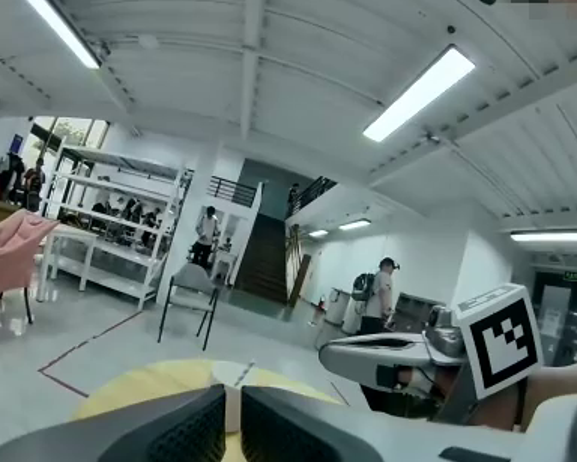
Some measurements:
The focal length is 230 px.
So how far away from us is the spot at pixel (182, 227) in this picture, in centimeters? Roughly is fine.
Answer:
approximately 305 centimeters
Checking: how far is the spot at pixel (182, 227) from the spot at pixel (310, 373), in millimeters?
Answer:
approximately 2607 millimeters
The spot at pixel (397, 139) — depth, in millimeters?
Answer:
approximately 2857 millimeters
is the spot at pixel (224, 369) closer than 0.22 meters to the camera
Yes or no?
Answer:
no
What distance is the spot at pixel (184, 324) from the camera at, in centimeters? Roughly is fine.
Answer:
approximately 241 centimeters
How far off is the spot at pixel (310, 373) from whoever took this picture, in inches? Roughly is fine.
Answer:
approximately 93 inches
